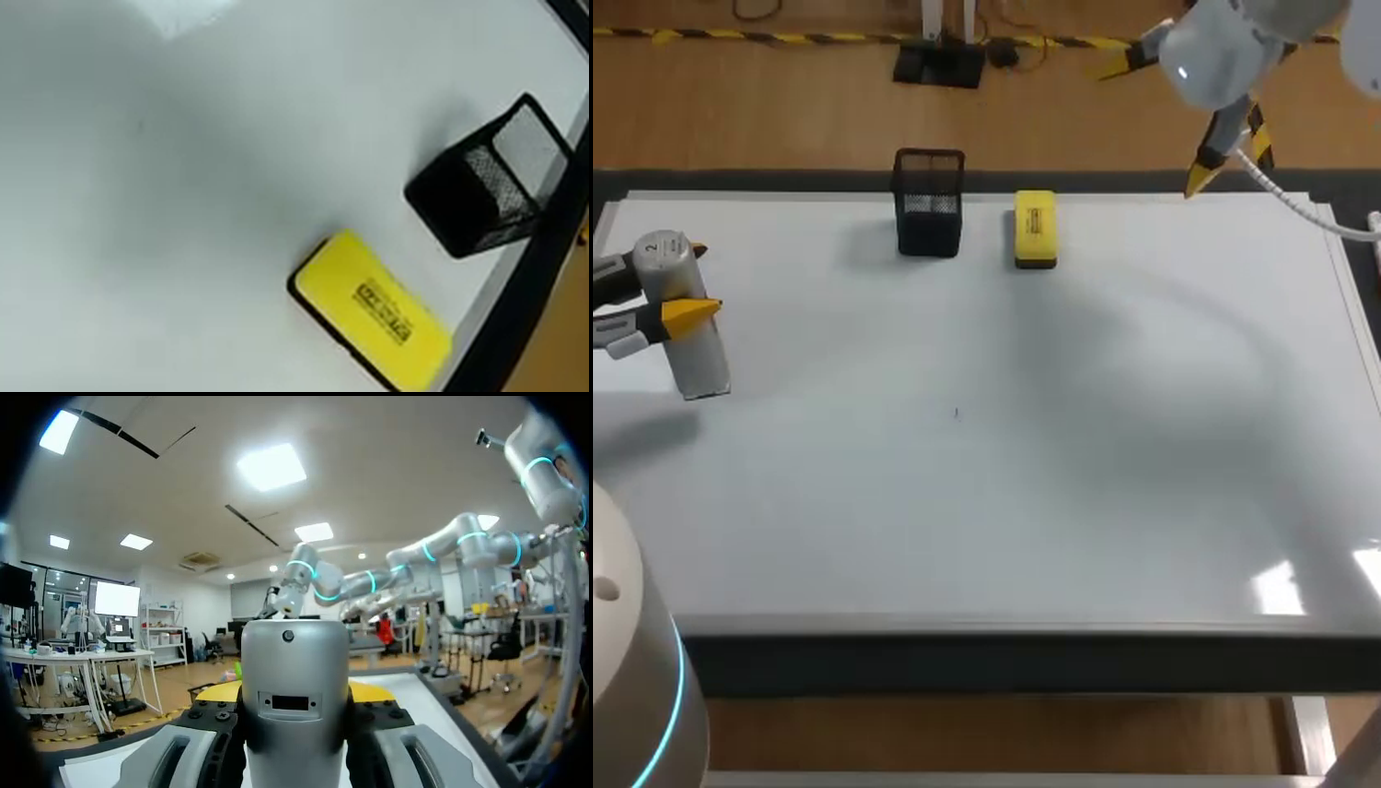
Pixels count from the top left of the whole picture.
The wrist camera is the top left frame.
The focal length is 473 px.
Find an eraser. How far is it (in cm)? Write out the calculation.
Position in the image: (372, 310)
Endpoints: (346, 344), (403, 287)
Apparent span = sqrt((403 - 346)^2 + (344 - 287)^2) = 81 px
Actual span: about 5.2 cm
Distance = focal length * actual span / apparent span = 473 * 5.2 / 81 = 30.4 cm
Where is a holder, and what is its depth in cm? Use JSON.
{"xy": [489, 178], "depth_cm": 29.0}
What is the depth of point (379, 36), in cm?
39.0
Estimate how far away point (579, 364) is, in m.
1.553
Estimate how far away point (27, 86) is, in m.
0.239
